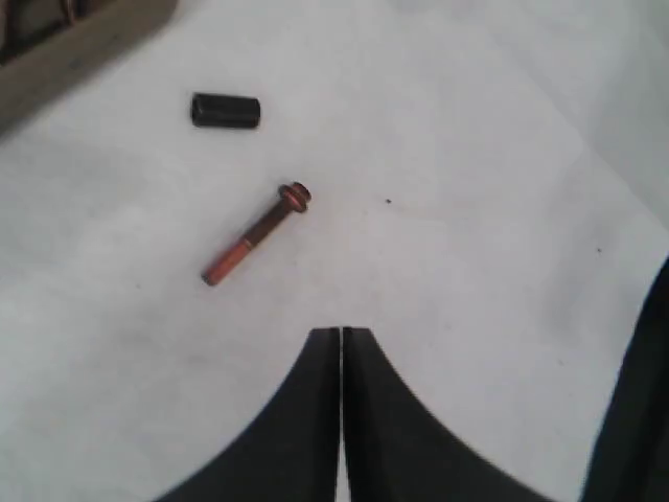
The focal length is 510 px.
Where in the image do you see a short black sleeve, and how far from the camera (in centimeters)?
(226,109), 28.9 centimeters

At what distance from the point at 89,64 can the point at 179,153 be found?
0.06 meters

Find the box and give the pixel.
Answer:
(74,42)

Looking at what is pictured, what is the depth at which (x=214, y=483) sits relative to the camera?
0.06 m

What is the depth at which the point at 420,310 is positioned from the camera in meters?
0.34

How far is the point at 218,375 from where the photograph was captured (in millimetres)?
279

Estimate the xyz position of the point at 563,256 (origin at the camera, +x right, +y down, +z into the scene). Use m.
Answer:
(0.182, 0.022, 0.414)

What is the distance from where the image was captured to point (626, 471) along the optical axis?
409 millimetres

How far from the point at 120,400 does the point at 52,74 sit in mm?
155

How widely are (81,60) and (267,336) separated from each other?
0.17 metres

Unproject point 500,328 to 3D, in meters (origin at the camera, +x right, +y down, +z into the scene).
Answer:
(0.119, 0.072, 0.373)

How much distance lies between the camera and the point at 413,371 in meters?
0.34

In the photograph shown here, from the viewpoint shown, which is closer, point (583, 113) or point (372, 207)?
point (372, 207)

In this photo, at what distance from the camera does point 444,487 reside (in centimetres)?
6.1

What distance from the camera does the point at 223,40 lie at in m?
0.31

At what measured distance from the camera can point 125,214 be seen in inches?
10.62

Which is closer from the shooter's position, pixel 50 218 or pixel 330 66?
pixel 50 218

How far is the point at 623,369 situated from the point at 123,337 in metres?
0.38

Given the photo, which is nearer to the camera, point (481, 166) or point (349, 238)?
point (349, 238)

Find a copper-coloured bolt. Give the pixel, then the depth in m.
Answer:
[256, 234], 0.289 m
